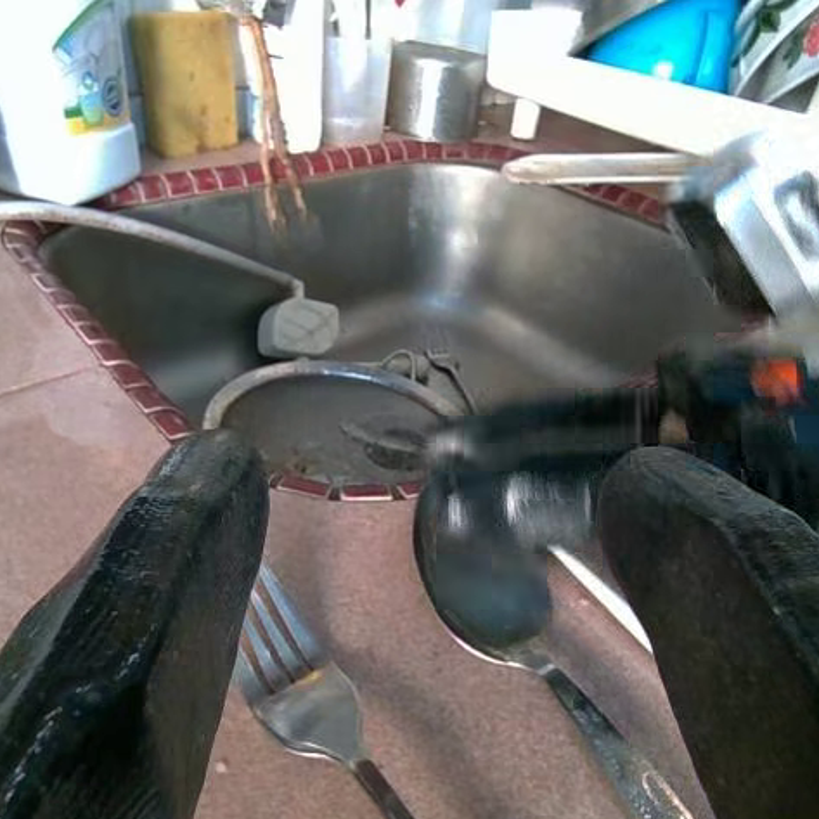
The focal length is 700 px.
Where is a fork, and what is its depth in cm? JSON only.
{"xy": [298, 693], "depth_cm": 17.2}
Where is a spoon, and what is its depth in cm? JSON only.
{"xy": [482, 575], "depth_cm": 19.7}
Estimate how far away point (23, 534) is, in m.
0.211
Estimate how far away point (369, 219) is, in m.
0.593
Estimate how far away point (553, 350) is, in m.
0.608
